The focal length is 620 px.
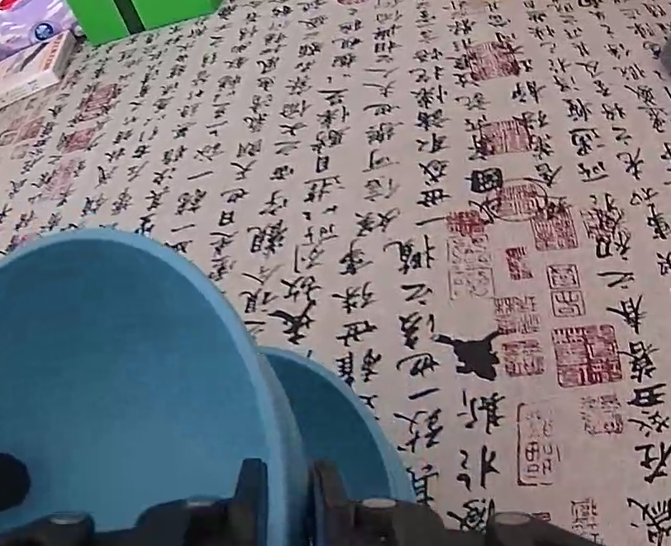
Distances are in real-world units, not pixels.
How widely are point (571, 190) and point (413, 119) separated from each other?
13.1 cm

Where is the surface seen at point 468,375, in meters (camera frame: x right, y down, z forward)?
(0.068, 0.052, 0.308)

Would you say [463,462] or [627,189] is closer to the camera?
[463,462]

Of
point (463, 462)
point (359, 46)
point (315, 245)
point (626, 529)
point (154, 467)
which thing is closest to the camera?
point (154, 467)

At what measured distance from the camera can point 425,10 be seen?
0.534m

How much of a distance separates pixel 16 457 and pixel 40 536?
0.381ft

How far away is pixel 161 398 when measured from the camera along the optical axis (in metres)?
0.176

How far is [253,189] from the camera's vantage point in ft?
1.423

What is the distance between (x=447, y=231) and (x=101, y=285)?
247mm

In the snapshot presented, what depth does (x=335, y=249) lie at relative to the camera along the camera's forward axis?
14.98 inches

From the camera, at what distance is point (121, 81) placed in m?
0.597

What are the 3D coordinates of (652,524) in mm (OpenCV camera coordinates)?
(148, 110, 237)

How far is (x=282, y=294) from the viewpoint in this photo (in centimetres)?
36.9

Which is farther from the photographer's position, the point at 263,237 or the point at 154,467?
the point at 263,237

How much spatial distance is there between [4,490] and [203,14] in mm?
598

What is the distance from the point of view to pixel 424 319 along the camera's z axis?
334mm

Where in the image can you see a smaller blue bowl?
[333,419]

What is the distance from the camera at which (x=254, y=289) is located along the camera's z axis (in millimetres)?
377
